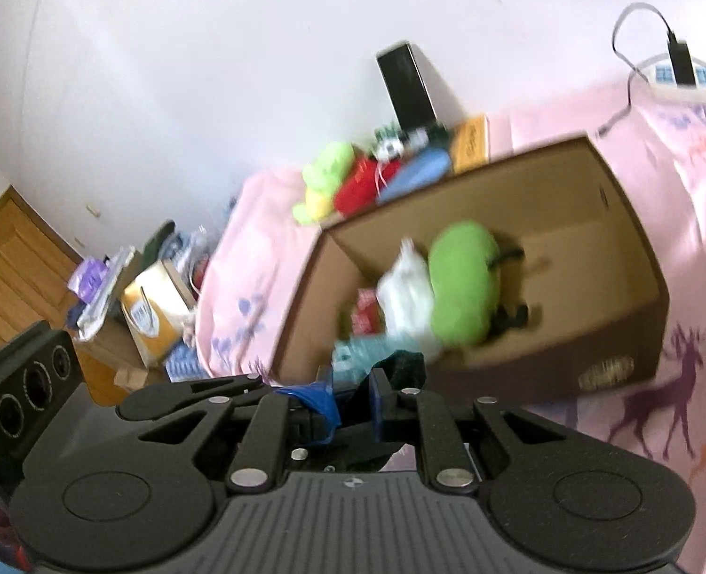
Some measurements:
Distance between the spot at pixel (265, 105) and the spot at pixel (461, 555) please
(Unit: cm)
86.4 centimetres

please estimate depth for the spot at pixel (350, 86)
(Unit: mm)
639 millimetres

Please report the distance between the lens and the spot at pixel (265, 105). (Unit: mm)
730 millimetres

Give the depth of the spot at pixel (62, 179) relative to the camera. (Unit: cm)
125.9 centimetres

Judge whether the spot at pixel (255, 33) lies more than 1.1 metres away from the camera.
no

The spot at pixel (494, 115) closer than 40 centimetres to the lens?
no

